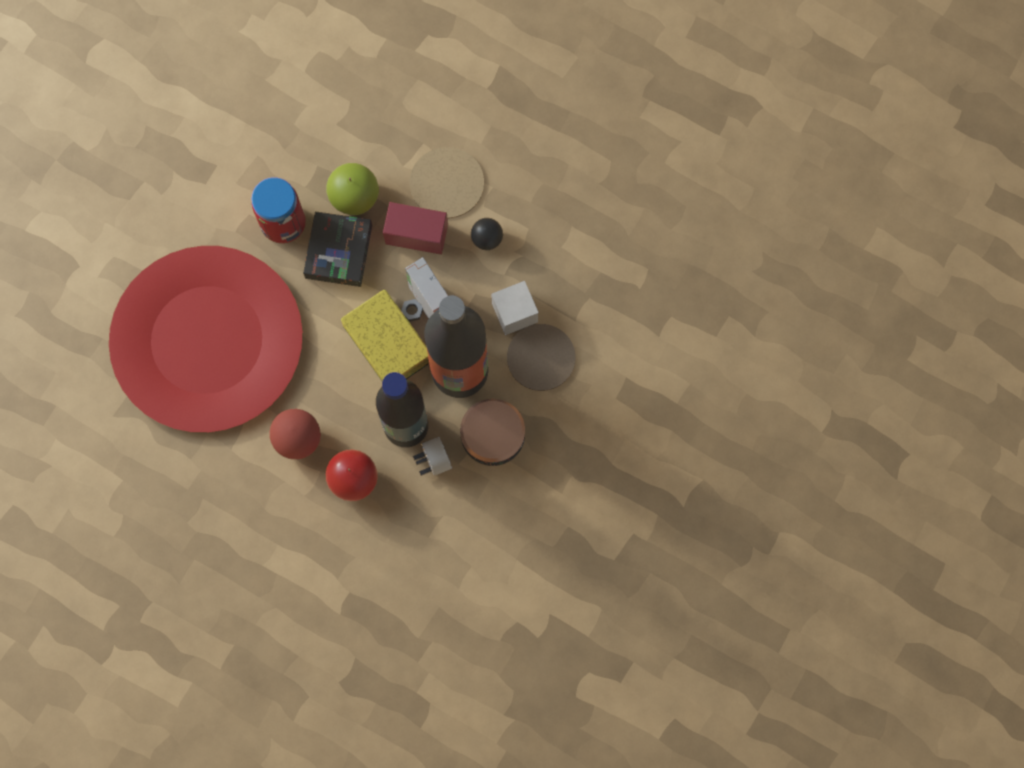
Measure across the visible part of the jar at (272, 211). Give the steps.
Actual size ~ 6.1 cm
Endpoints: (256, 218), (300, 202)
Size in the image = sqrt((300 - 256)**2 + (218 - 202)**2) = 47 px
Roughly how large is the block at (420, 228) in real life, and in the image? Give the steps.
Actual size ~ 8.1 cm
Endpoints: (385, 222), (445, 233)
Size in the image = sqrt((445 - 385)**2 + (233 - 222)**2) = 61 px
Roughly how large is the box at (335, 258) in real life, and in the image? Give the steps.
Actual size ~ 9.4 cm
Endpoints: (331, 282), (343, 215)
Size in the image = sqrt((343 - 331)**2 + (282 - 215)**2) = 68 px
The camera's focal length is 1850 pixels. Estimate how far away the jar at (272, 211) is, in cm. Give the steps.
Depth = focal length * actual size / size in the image = 1850 * 6.1 / 47 = 240.1 cm
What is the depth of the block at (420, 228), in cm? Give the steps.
Depth = focal length * actual size / size in the image = 1850 * 8.1 / 61 = 245.7 cm
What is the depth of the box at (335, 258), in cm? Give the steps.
Depth = focal length * actual size / size in the image = 1850 * 9.4 / 68 = 255.7 cm
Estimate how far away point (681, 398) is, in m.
2.458
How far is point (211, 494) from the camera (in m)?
2.430
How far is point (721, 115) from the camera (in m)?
2.553
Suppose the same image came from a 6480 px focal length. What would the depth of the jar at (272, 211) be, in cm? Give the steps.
Depth = focal length * actual size / size in the image = 6480 * 6.1 / 47 = 841.0 cm
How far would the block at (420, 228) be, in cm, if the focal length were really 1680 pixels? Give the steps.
Depth = focal length * actual size / size in the image = 1680 * 8.1 / 61 = 223.1 cm
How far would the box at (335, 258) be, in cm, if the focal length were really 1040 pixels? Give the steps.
Depth = focal length * actual size / size in the image = 1040 * 9.4 / 68 = 143.8 cm
